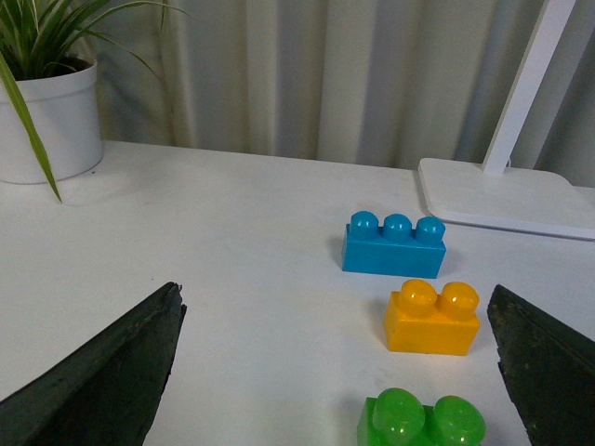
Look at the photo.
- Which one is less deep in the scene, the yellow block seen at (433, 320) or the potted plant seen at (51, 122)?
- the yellow block
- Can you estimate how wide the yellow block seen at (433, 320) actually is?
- 7.2 cm
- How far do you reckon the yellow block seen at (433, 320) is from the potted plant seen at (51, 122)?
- 49.0 cm
